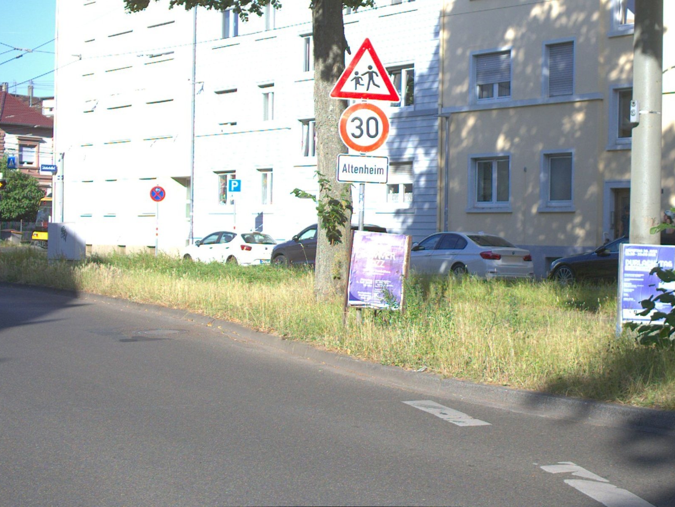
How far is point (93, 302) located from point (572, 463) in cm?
1762

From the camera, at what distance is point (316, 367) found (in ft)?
47.4

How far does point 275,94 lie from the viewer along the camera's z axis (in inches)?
2005

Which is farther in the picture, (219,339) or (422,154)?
(422,154)

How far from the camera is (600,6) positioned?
3760 cm

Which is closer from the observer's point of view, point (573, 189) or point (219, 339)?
point (219, 339)

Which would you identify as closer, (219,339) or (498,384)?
(498,384)

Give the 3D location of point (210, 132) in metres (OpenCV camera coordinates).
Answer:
(-4.75, -4.53, 54.21)

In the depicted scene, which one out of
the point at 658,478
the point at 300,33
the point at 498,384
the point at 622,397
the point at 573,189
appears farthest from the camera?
the point at 300,33

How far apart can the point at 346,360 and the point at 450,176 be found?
2809cm

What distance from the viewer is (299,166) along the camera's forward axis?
49.2m

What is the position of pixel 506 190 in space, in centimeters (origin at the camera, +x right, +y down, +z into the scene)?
(477, -175, 4085)

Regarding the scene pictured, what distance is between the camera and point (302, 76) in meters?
49.2

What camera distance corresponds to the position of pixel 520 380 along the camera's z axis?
1199 cm

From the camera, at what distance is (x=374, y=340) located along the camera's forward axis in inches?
583

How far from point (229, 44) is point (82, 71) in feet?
42.1

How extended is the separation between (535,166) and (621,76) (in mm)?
3754

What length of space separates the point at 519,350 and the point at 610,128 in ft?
81.6

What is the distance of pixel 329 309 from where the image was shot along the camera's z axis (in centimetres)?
2007

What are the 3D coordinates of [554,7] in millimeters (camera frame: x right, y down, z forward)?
(5845, -6577, 38969)

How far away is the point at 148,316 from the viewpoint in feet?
71.5

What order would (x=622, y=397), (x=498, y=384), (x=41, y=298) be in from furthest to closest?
(x=41, y=298) > (x=498, y=384) > (x=622, y=397)

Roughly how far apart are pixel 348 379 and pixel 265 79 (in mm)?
38485
